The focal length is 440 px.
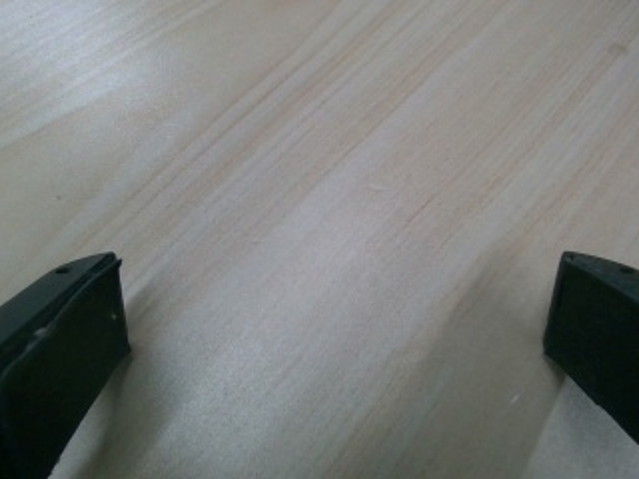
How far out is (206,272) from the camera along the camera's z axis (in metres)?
0.10

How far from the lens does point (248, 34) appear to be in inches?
5.48

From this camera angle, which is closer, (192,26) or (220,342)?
(220,342)

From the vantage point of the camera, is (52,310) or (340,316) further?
(340,316)

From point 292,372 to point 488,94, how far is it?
0.10 meters

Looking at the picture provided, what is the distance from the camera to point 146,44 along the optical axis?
134 millimetres

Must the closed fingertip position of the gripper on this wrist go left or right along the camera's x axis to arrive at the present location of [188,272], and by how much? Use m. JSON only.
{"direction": "left", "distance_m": 0.034}

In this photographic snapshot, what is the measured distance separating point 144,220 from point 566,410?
10.6 centimetres

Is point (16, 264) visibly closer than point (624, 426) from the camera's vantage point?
No

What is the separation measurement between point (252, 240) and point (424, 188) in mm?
48

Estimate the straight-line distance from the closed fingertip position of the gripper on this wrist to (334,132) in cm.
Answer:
3.9

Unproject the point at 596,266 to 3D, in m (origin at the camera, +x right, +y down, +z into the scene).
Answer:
(0.049, 0.005, 0.080)

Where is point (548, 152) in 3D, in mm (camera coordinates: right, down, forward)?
(64, -24, 126)

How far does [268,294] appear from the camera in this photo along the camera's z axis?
4.00 inches

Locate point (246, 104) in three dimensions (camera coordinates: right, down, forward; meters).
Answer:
(-0.022, -0.040, 0.126)

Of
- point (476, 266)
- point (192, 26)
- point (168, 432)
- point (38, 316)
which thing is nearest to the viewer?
point (38, 316)

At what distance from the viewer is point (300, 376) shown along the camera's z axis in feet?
0.31

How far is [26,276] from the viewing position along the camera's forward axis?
0.10 m

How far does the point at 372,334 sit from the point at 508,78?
0.09 metres

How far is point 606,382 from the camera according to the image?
0.08m

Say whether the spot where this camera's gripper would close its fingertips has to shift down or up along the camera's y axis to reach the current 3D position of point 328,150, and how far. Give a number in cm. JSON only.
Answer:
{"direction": "up", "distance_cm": 3.2}

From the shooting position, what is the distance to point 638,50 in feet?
0.48

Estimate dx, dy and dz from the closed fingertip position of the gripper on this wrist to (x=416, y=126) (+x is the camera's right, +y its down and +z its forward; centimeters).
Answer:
(2.5, -4.0, 1.3)

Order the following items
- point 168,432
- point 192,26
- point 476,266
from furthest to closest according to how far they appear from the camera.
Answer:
point 192,26
point 476,266
point 168,432

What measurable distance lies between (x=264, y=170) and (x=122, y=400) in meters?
0.07

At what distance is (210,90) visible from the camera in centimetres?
12.7

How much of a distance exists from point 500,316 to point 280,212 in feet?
0.19
